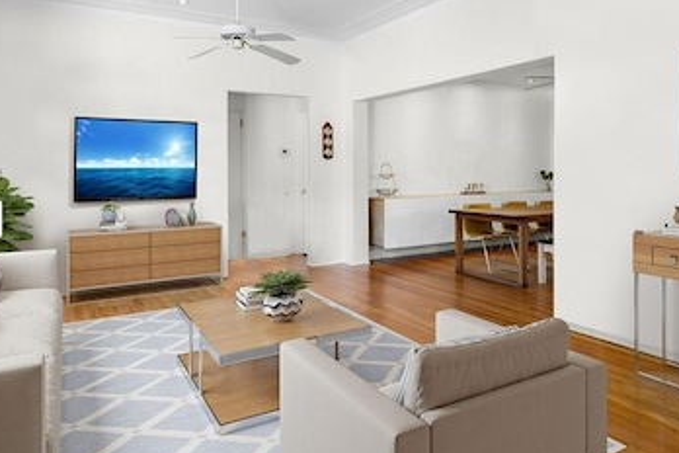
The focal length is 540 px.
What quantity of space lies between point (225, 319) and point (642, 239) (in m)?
2.58

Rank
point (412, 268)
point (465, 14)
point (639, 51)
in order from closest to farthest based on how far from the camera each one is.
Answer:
point (639, 51) → point (465, 14) → point (412, 268)

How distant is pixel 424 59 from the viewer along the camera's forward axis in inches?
218

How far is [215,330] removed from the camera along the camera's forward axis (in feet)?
10.3

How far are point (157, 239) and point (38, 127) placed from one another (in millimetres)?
1615

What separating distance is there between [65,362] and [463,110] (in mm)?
6428

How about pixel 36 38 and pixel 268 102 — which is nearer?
pixel 36 38

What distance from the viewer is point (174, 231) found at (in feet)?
19.3

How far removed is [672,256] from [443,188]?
17.5 feet

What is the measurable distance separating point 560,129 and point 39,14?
5.15m

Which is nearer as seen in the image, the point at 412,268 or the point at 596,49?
the point at 596,49

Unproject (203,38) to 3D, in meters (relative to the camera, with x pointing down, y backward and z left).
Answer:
(-1.99, -5.63, 1.41)

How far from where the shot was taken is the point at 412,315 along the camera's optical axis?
4.77 metres

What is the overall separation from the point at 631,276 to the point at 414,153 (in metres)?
4.70

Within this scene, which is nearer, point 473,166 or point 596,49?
point 596,49

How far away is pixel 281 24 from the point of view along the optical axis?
635 centimetres

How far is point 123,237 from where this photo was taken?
565 cm

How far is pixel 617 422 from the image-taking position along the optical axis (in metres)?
2.77

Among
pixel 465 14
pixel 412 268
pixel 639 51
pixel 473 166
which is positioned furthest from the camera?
pixel 473 166

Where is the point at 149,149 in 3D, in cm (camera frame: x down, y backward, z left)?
(-88, -609, 208)

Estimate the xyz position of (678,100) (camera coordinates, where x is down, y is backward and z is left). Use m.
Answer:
(-0.82, -3.29, -2.18)

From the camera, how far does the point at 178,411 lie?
3056 millimetres

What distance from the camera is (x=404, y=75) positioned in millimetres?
5879
